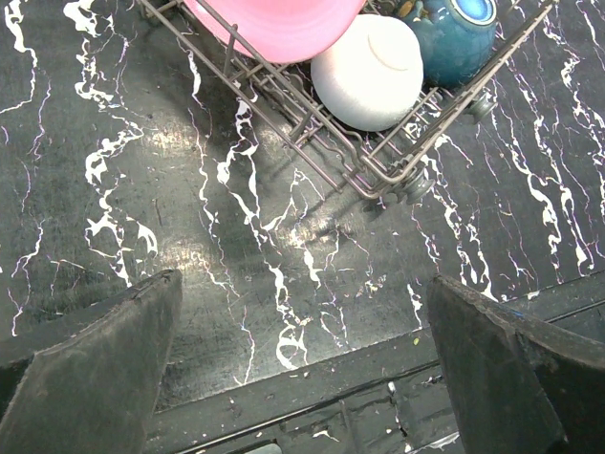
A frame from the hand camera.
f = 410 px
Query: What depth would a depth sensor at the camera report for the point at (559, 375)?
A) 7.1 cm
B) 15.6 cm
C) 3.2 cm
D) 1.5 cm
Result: A
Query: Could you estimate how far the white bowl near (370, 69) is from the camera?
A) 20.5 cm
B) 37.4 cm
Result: B
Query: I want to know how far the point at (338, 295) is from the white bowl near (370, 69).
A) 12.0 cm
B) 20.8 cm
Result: B
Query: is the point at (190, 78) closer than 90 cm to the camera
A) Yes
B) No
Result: A
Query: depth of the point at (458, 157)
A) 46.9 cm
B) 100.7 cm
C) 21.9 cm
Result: A
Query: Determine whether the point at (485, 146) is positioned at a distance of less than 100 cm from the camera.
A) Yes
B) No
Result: A
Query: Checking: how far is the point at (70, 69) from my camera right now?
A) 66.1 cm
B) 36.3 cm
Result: B
